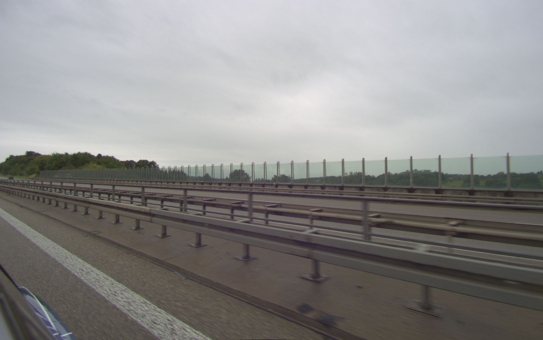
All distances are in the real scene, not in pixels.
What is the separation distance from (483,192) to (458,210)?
14.3 feet

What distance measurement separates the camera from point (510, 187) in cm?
1868

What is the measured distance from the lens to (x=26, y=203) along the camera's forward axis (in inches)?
562

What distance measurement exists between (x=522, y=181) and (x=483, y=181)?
79.4 inches

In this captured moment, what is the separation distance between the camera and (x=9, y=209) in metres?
12.3

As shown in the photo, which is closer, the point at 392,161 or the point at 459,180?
the point at 459,180

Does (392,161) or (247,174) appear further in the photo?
(247,174)

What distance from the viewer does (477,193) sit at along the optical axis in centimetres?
1975

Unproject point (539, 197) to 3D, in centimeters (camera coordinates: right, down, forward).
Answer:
(1706, 174, 1769)

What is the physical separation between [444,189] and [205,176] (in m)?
30.3

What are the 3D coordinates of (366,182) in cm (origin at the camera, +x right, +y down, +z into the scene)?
(890, 113, 2525)

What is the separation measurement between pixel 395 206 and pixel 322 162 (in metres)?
10.2

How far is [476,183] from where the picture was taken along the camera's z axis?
20.2m

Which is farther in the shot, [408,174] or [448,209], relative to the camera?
[408,174]

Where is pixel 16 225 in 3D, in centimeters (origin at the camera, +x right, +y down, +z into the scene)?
(-748, 162, 843)

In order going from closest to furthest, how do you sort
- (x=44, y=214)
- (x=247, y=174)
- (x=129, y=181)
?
(x=44, y=214), (x=247, y=174), (x=129, y=181)

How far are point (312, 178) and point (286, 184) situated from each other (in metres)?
3.32

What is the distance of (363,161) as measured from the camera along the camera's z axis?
25.4 m

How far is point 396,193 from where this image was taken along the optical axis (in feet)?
76.5

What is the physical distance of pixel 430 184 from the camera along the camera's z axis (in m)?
21.8

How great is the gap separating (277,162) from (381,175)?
38.5 ft

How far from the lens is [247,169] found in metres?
35.2

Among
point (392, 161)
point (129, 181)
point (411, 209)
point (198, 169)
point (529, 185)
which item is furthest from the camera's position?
point (129, 181)
